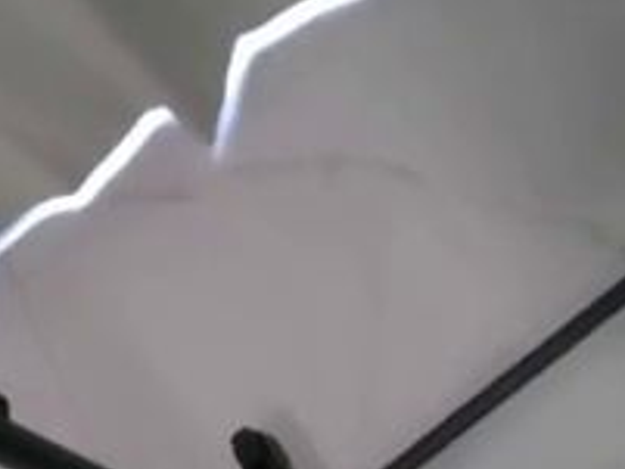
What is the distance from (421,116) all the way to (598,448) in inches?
15.93

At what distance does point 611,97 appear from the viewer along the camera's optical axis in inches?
39.10

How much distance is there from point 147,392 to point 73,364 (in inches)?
4.58

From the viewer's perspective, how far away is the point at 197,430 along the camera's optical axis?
1.00 meters

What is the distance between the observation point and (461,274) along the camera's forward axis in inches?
38.08

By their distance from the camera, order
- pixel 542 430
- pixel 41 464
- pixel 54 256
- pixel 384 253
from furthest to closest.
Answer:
1. pixel 54 256
2. pixel 384 253
3. pixel 542 430
4. pixel 41 464

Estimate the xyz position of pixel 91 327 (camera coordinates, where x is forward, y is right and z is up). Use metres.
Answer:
(1.137, -0.254, -0.106)

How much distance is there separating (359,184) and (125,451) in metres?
0.37

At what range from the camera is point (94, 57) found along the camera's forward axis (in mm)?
1139

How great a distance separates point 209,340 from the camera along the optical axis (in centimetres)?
105.4

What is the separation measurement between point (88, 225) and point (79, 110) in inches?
5.51

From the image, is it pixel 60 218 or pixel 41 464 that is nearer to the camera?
pixel 41 464

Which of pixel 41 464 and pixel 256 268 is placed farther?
pixel 256 268

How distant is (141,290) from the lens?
1.13m

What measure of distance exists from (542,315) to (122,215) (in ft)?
1.73

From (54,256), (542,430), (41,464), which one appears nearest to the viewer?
(41,464)

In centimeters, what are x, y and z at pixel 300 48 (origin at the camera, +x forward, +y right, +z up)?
(120.8, -1.9, 21.2)

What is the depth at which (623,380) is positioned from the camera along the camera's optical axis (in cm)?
85.1

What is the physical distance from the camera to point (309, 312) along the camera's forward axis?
3.342 feet

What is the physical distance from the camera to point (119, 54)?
1.15 metres

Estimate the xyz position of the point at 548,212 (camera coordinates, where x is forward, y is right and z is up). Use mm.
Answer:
(959, 209, 17)

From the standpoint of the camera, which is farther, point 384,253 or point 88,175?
point 88,175
